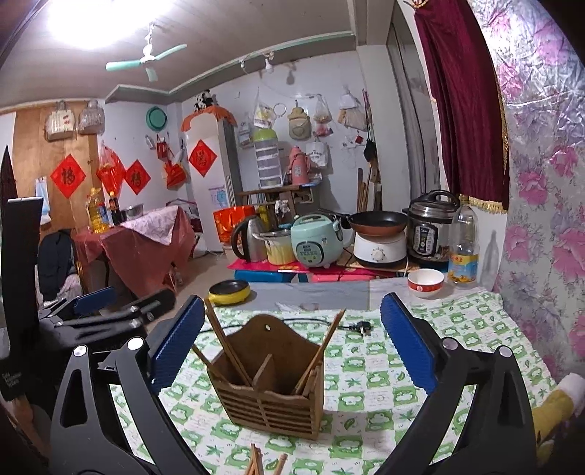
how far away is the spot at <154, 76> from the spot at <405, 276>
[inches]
approximately 76.9 inches
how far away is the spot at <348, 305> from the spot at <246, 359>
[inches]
approximately 16.5 inches
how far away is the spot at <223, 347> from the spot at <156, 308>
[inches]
approximately 7.4 inches
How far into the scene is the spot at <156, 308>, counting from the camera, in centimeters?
approximately 12.8 centimeters
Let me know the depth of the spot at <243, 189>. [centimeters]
approximately 268.6 centimeters
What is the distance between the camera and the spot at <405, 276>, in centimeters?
approximately 77.3 centimeters
